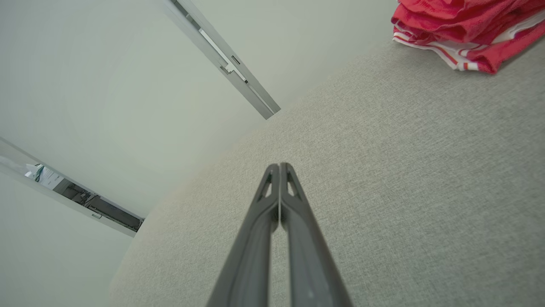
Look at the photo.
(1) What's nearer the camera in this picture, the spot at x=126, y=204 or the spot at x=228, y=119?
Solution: The spot at x=228, y=119.
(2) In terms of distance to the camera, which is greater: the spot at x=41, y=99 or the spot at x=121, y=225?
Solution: The spot at x=121, y=225.
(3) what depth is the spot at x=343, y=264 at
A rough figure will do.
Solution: Roughly 18 cm.
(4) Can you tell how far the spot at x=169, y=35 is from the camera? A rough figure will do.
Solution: Roughly 67 cm.
